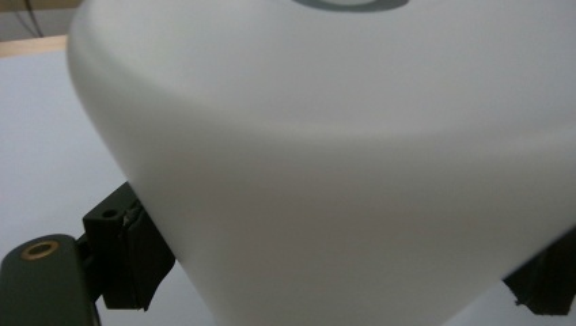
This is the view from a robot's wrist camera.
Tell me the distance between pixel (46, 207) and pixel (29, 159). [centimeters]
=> 4.9 cm
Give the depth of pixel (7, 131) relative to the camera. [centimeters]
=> 21.6 cm
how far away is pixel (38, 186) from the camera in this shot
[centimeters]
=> 18.5 cm
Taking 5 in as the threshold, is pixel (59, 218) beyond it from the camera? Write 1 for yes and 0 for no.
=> 1
